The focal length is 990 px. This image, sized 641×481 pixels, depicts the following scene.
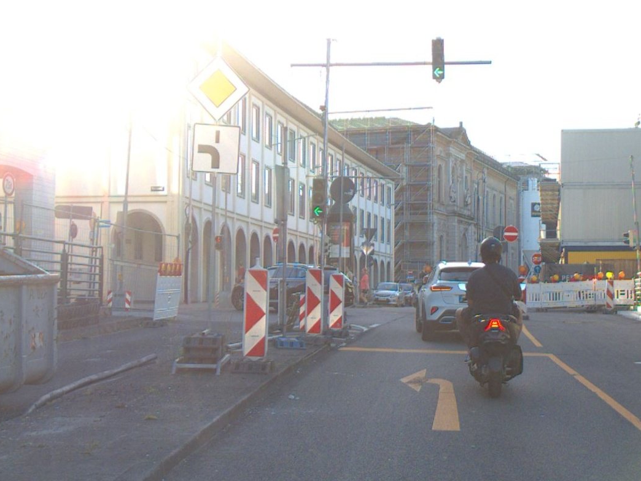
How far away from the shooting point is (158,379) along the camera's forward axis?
11.1 meters

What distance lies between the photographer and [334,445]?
7.99m

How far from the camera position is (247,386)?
415 inches

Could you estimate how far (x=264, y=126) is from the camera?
55.9 meters

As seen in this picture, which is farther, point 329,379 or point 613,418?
point 329,379

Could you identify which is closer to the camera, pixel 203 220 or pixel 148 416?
pixel 148 416

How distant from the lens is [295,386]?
458 inches

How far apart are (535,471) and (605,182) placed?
45592 mm

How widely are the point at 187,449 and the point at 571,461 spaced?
2.88 metres

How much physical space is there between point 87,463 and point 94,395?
312 cm

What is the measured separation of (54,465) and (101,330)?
42.6ft

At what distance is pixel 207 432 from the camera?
7944mm

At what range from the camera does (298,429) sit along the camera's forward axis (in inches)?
343

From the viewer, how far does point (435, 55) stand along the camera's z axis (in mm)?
20689

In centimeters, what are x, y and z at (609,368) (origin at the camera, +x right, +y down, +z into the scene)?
(417, 176, 1405)

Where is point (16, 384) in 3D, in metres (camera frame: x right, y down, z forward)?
(-2.80, 1.27, 9.42)

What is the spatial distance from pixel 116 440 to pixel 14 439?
745 mm

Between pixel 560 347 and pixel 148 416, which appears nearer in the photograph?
pixel 148 416

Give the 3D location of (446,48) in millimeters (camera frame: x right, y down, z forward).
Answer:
(2684, -3886, 21000)

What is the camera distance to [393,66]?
2126 centimetres

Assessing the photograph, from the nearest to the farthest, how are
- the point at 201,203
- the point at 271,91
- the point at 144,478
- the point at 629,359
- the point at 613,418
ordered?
the point at 144,478 → the point at 613,418 → the point at 629,359 → the point at 201,203 → the point at 271,91

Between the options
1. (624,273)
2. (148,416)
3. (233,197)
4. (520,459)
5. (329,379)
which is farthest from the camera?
(233,197)

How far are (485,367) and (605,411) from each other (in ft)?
4.64
